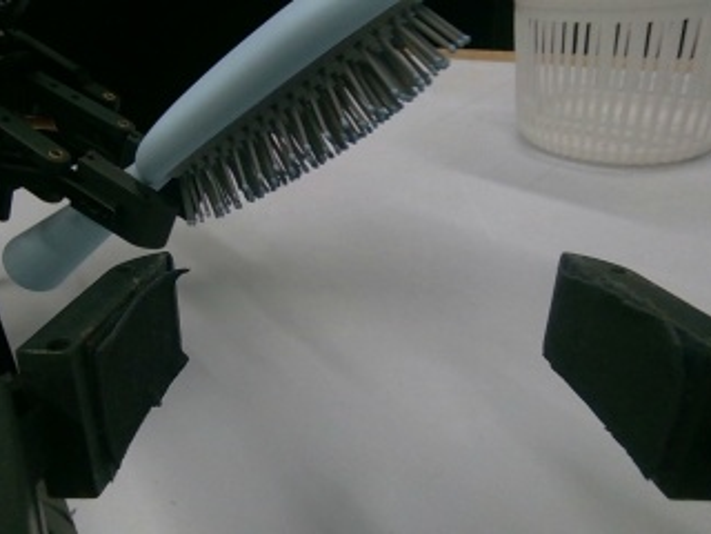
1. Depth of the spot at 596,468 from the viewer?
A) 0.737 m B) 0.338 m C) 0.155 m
C
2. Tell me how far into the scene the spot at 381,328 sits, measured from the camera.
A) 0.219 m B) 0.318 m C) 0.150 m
A
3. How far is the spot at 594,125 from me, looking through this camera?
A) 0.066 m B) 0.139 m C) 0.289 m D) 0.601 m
C
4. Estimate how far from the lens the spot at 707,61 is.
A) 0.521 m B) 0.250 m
B
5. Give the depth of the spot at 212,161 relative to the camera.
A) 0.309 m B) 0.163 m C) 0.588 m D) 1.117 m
B
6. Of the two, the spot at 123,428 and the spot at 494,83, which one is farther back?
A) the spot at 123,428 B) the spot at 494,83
B
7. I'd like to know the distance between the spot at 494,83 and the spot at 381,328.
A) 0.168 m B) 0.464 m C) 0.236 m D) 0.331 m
D
